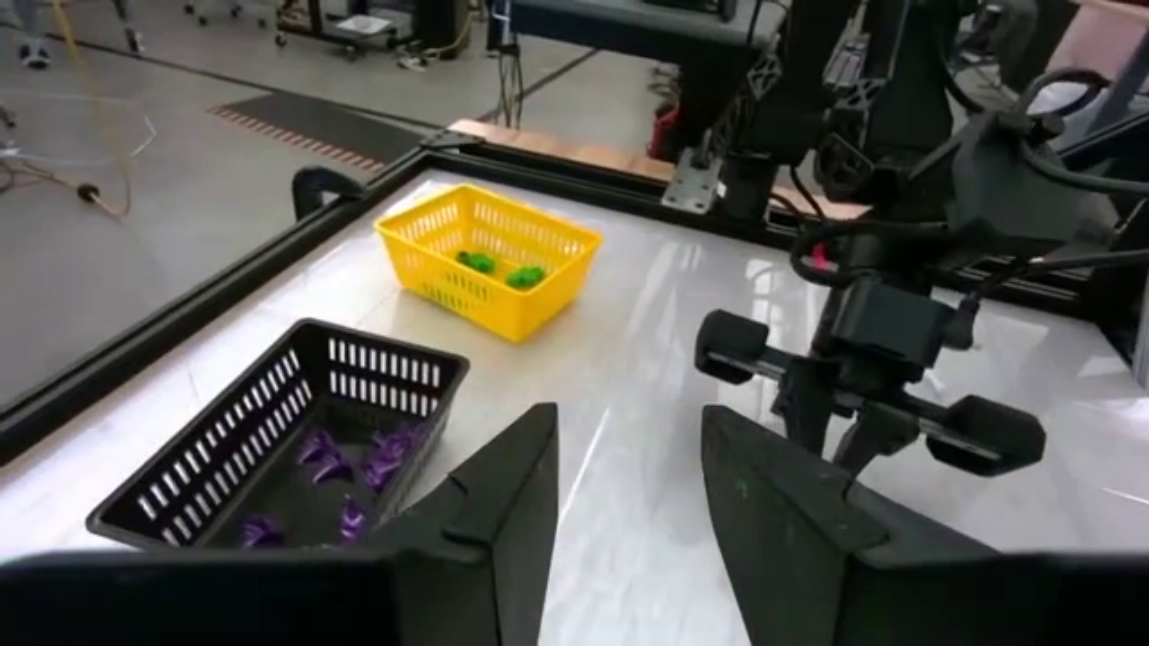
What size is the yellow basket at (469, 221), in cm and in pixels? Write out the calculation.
True span ≈ 16.4 cm
Edge pixels: (380, 219), (574, 294)
Apparent span = √((574 − 380)² + (294 − 219)²) = 208 px
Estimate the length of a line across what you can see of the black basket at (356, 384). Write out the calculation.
True span ≈ 8.8 cm
Edge pixels: (227, 389), (340, 512)
Apparent span = √((340 − 227)² + (512 − 389)²) = 167 px
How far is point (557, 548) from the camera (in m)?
0.313
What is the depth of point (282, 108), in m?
3.131
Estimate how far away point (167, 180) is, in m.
2.372
